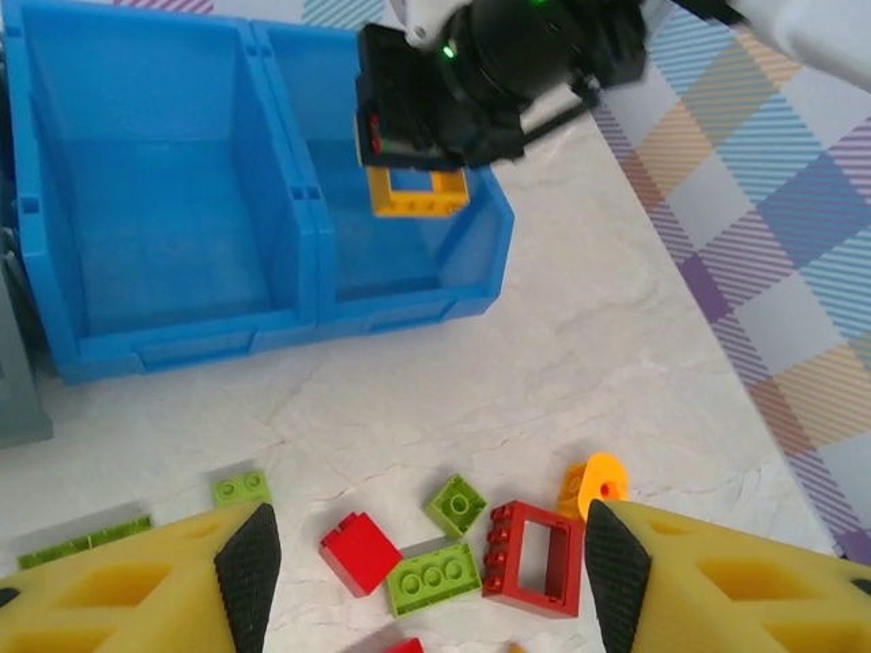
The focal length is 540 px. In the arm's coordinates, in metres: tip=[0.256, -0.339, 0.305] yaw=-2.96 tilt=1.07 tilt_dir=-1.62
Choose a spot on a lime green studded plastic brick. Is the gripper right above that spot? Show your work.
Lime green studded plastic brick: at (249, 486)
Where the gripper would land: (251, 628)
Offset right in the image ≈ -0.017 m
Offset up in the image ≈ 0.076 m
Image right, in the arm's axes = (cos(yaw), sin(yaw)) = (cos(-2.96), sin(-2.96)) = (-0.984, -0.181)
Image up, in the arm's axes = (-sin(yaw), cos(yaw)) = (0.181, -0.984)
Move = offset right × image right + offset up × image up = -0.017 × (-0.984, -0.181) + 0.076 × (0.181, -0.984) = (0.030, -0.072) m
New position = tip + move = (0.256, -0.339) + (0.030, -0.072) = (0.286, -0.411) m
Length of the move = √(0.030² + (-0.072)²) = 0.078 m
Lined up (within 0.02 m)? 0.078 ≥ 0.02, so no
